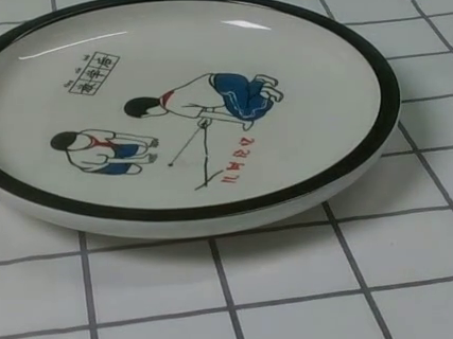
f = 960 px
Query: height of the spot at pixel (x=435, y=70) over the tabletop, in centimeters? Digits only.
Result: 0.0
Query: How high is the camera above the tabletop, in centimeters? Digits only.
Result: 22.7
